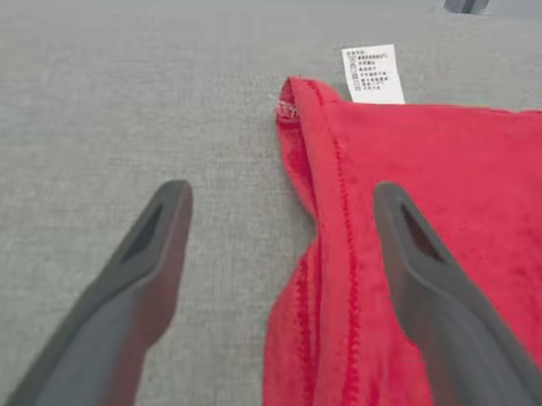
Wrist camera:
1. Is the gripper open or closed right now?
It's open
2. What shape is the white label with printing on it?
Roughly rectangular
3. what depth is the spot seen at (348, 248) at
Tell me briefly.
Roughly 6.2 inches from the viewpoint.
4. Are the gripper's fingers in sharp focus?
No, the gripper's fingers look blurry.
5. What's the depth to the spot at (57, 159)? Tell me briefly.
Somewhere near 7.9 inches.
